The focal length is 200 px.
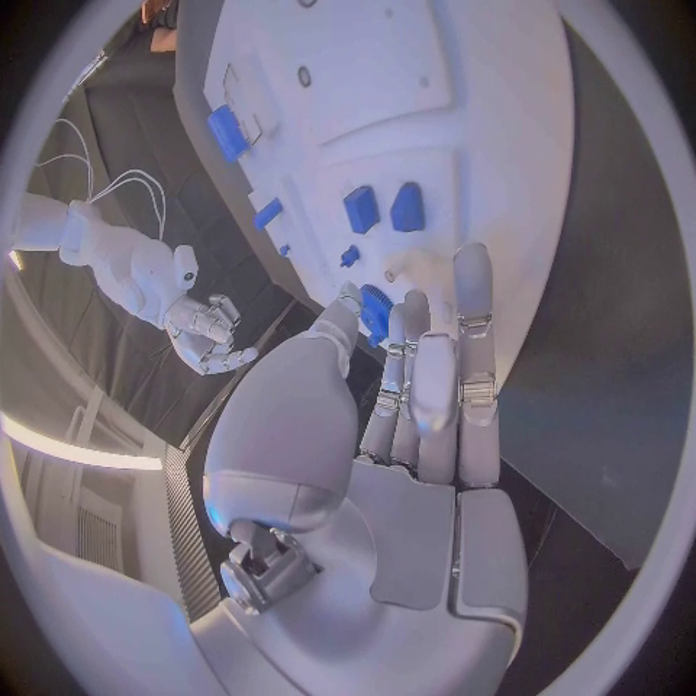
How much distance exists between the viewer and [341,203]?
0.15 meters

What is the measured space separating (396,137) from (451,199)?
0.138ft

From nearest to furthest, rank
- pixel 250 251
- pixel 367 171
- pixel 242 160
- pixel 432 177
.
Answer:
pixel 432 177
pixel 367 171
pixel 242 160
pixel 250 251

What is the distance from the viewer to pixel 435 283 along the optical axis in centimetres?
13.8

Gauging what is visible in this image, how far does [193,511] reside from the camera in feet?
2.74

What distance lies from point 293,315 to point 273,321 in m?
0.23

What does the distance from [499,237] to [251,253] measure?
1.29 meters

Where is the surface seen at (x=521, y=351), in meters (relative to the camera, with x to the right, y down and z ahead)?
(0.124, 0.000, 0.112)

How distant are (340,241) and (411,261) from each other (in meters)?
0.09

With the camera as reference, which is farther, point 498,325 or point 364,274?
point 364,274

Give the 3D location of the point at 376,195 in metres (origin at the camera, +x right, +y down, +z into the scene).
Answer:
(0.016, -0.084, 0.115)

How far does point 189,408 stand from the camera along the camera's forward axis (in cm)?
100.6

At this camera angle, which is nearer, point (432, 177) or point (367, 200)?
point (432, 177)

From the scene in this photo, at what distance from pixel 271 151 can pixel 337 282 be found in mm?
164

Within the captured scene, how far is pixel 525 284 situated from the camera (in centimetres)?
8.0

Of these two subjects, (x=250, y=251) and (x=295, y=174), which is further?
(x=250, y=251)

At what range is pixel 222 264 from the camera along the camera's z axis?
953mm

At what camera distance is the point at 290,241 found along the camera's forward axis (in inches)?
10.66

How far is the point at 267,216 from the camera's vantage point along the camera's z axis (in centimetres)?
20.2

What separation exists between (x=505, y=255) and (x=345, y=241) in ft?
0.49

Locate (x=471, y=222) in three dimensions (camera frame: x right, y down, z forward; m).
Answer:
(0.065, -0.056, 0.086)

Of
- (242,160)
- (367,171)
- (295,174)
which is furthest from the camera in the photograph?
(242,160)

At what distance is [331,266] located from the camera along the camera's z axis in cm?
25.6
